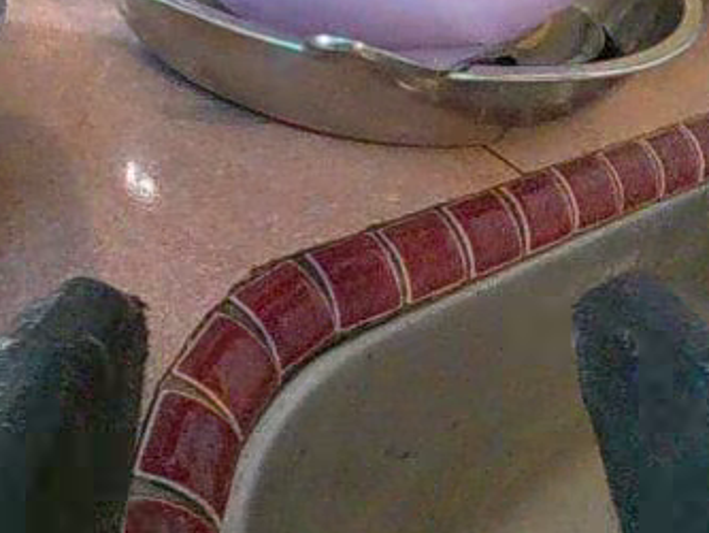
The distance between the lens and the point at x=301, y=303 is 171 millimetres.
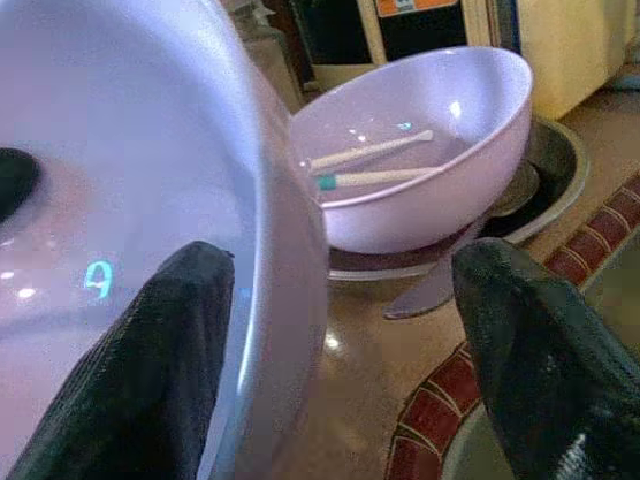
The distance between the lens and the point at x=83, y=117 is 141 millimetres.
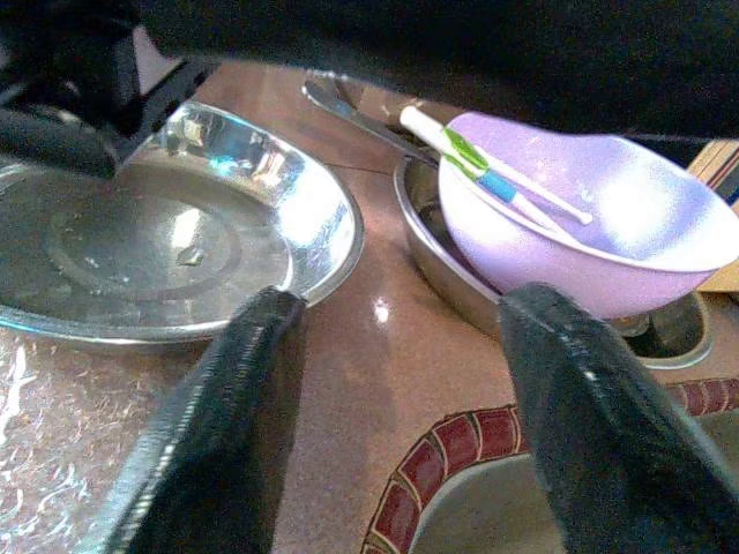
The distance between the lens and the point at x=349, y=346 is 187 millimetres.
